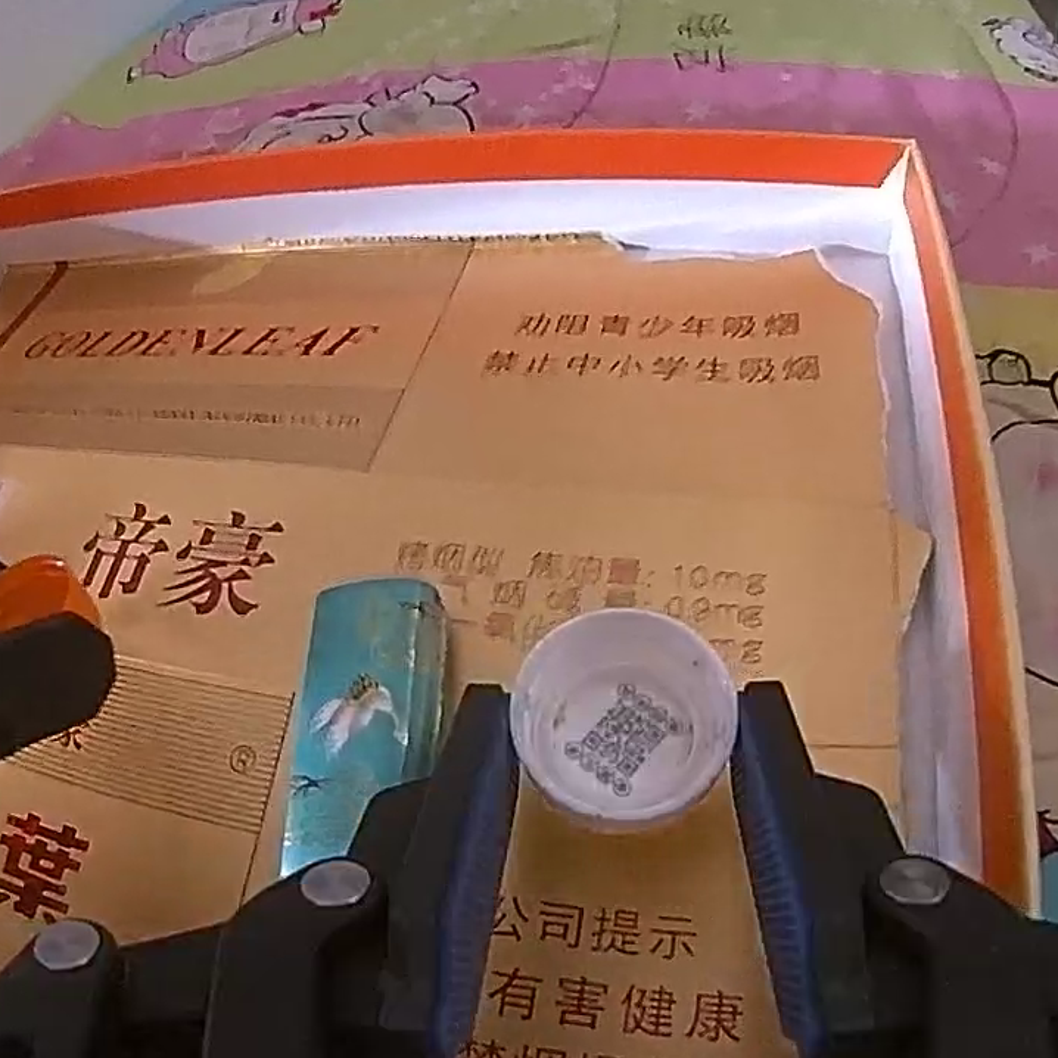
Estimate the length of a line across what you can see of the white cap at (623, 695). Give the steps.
True size ≈ 3.0 cm
Edge pixels: (623, 609), (623, 828)
Size in the image = 828 − 609 = 219 px
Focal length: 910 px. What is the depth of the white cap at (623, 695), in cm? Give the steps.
Depth = focal length × true size / size in the image = 910 × 3.0 / 219 = 12.5 cm
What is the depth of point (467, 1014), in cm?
7.5
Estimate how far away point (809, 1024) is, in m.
0.068
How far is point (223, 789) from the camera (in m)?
0.137
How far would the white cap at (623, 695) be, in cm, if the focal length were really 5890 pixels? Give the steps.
Depth = focal length × true size / size in the image = 5890 × 3.0 / 219 = 80.7 cm
